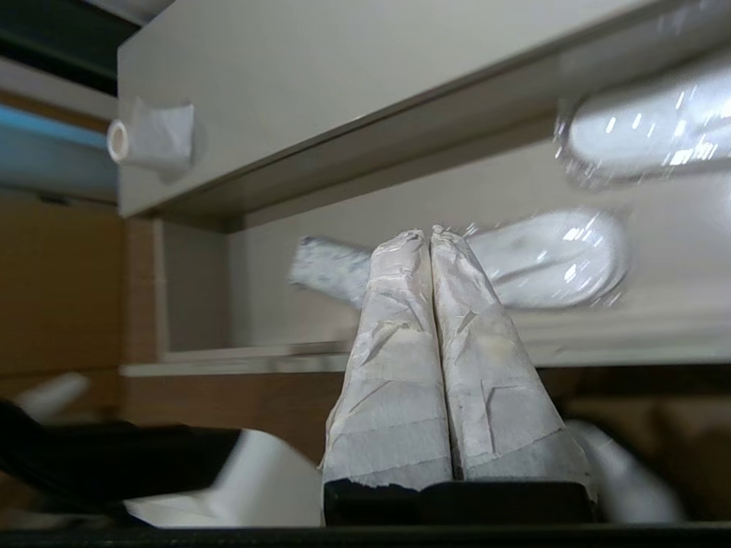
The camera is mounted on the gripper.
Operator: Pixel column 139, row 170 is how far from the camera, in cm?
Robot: 88.1 cm
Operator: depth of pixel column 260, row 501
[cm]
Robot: 30.8 cm
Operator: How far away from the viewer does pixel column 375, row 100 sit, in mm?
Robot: 567 mm
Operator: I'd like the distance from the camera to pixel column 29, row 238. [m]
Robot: 1.909 m
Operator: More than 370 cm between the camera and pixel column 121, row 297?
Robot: no
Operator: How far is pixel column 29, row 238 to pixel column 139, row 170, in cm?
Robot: 135.0 cm
